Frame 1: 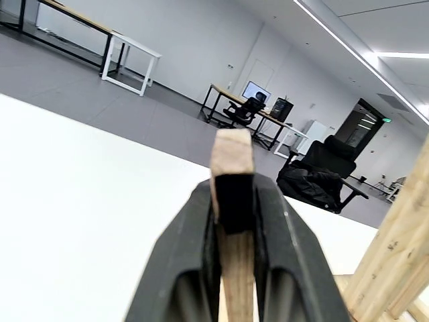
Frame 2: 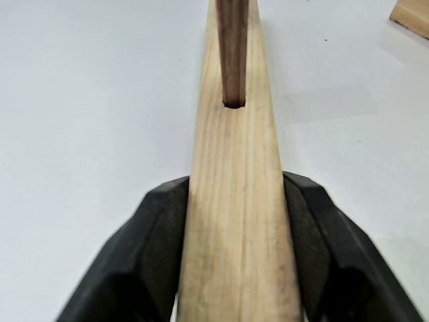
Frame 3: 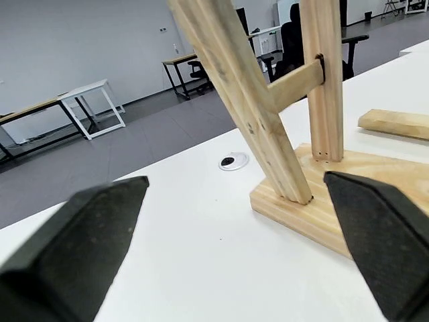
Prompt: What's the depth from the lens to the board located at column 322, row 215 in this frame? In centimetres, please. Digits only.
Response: 20.4

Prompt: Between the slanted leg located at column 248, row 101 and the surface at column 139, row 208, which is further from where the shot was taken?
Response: slanted leg located at column 248, row 101

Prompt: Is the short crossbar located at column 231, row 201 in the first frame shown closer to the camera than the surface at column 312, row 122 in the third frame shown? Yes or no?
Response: Yes.

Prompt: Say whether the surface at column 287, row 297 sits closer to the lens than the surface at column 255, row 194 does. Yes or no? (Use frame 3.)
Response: Yes.

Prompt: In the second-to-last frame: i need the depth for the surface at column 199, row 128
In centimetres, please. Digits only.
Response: 10.1

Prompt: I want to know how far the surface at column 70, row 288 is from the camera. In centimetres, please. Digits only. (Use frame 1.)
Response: 17.9

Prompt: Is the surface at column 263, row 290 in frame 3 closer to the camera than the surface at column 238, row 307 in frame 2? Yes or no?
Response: No.

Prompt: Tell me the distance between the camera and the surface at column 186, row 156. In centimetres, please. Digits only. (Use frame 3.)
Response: 44.5

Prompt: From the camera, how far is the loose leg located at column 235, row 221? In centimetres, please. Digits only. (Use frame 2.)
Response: 7.7

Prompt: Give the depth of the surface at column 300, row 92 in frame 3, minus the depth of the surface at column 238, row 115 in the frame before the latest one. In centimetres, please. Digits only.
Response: 9.1

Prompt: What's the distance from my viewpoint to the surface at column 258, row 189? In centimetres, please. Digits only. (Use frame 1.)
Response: 7.5

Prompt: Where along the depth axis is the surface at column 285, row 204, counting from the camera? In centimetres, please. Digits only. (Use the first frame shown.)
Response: 6.8

